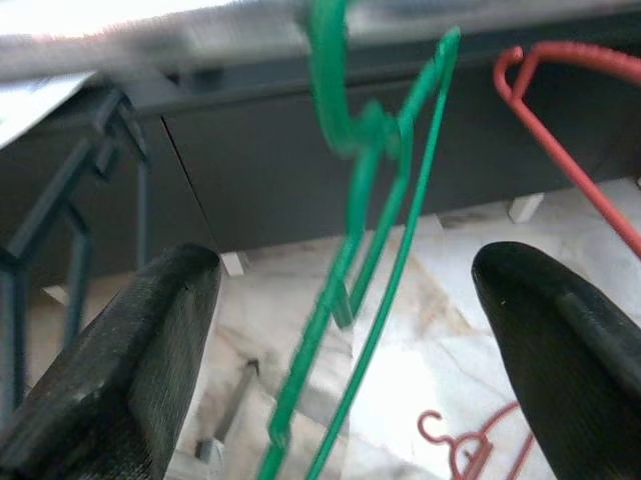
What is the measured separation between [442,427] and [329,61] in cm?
84.0

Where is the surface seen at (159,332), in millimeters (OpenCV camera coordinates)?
(-27, 15, 65)

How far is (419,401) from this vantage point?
2.684ft

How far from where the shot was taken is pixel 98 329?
6.2 centimetres

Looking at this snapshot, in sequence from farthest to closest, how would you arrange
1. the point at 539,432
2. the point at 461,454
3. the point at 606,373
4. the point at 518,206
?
the point at 518,206 → the point at 461,454 → the point at 539,432 → the point at 606,373

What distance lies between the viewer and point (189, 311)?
78 mm

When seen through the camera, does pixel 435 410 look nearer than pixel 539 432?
No

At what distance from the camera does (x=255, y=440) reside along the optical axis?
0.788 metres

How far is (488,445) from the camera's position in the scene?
2.517ft

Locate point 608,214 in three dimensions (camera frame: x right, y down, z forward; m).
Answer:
(0.161, -0.014, 0.234)

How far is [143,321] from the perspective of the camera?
64 mm

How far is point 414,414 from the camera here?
80.5 centimetres

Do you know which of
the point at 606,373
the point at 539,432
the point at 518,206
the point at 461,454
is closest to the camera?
the point at 606,373

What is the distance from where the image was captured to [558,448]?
0.073 metres

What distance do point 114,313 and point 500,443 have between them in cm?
87.6

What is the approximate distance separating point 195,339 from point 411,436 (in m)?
0.808

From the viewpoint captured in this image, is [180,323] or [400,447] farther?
[400,447]

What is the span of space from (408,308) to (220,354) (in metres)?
0.432

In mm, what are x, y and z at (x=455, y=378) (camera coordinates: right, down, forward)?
(264, 291, 842)

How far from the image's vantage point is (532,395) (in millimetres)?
81

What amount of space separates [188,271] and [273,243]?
27.90 inches

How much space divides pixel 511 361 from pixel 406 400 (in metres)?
0.799

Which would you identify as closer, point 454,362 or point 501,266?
point 501,266
